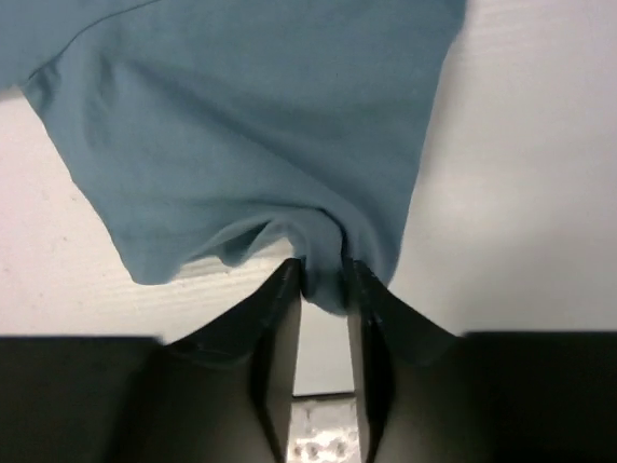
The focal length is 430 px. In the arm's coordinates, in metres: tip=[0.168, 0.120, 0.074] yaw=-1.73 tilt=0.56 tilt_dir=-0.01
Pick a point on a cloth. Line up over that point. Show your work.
Cloth: pixel (232, 103)
Spot straight below the gripper: (337, 214)
Gap right in the image ≈ -0.054 m
Gap up in the image ≈ 0.052 m
Image right, in the arm's axes = (cos(yaw), sin(yaw)) = (cos(-1.73), sin(-1.73)) = (-0.159, -0.987)
Image up, in the arm's axes = (-sin(yaw), cos(yaw)) = (0.987, -0.159)
Move = gap right * image right + gap up * image up = -0.054 * (-0.159, -0.987) + 0.052 * (0.987, -0.159) = (0.060, 0.045) m
New position = tip + move = (0.168, 0.120) + (0.060, 0.045) = (0.228, 0.165) m
Length of the move = sqrt(0.060^2 + 0.045^2) = 0.075 m
Lined up to begin with (within 0.02 m)? 0.075 >= 0.02, so no
